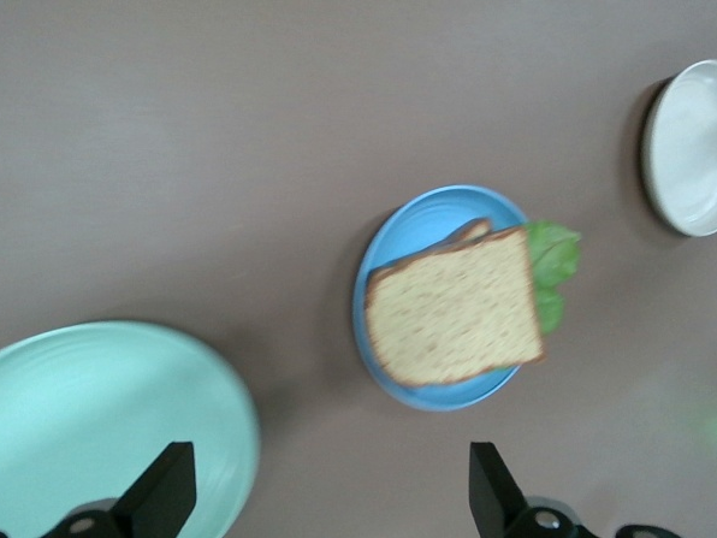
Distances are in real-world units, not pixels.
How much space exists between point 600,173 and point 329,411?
1.248ft

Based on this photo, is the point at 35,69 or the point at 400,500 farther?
the point at 400,500

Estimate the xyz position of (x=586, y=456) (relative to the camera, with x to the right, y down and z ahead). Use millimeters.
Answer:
(268, 220, 538)

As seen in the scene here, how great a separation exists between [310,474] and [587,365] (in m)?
0.335

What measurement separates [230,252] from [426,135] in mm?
197

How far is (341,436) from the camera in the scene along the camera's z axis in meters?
0.403

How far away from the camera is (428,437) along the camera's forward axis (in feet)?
1.452

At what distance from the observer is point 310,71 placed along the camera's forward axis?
14.23 inches

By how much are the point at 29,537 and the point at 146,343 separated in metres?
0.146

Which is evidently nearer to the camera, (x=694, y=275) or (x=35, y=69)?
(x=35, y=69)

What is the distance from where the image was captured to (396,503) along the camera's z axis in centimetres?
43.4

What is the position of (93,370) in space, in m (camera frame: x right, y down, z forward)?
(-0.177, 0.068, 0.310)

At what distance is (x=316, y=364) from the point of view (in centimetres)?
38.7

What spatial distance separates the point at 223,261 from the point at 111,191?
8.7 cm

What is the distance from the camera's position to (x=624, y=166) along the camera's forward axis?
0.517 meters

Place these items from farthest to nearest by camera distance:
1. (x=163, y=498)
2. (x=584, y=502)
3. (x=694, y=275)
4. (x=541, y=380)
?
(x=694, y=275) → (x=584, y=502) → (x=541, y=380) → (x=163, y=498)

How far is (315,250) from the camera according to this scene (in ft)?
1.238

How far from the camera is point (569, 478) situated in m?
0.530

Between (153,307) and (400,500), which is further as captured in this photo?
(400,500)

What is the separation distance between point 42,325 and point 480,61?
0.408 metres

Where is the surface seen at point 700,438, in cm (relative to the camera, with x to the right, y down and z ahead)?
(47.4, 23.5, 63.2)

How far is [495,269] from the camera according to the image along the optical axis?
0.389 meters

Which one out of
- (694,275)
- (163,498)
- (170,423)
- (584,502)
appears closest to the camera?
(163,498)
